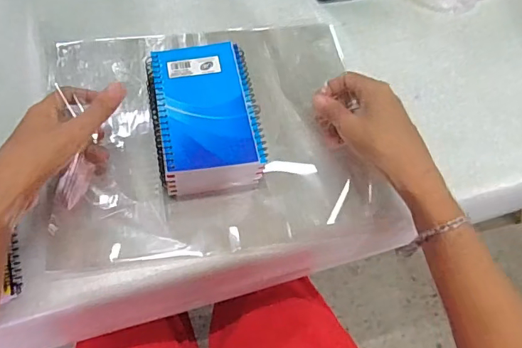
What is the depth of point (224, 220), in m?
0.459
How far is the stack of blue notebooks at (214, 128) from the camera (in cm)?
45.0
